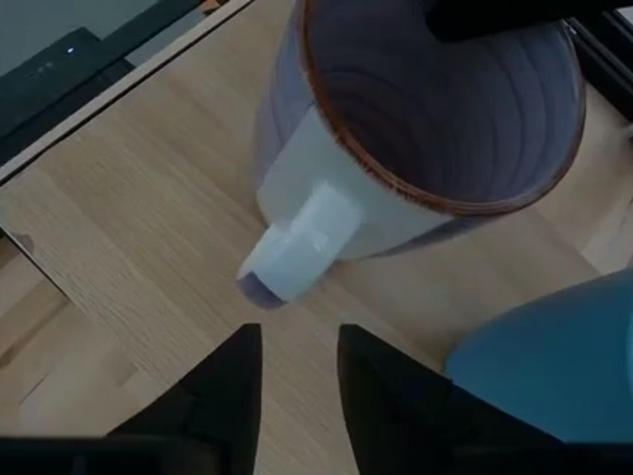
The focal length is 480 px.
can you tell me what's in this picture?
a purple-grey and white mug with a brown rim is on a light wooden surface, with part of a blue object to the right and black gripper fingers at the bottom.

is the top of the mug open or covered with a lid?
the mug's top is open, with no lid on it.

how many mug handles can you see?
just one

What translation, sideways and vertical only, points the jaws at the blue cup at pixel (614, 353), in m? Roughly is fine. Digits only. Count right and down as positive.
+0.08, +0.01

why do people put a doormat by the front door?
it's there so people can wipe their shoes and keep dirt out of the house.

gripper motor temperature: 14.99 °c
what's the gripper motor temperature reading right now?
the gripper motor temperature reads 14.99 °c.

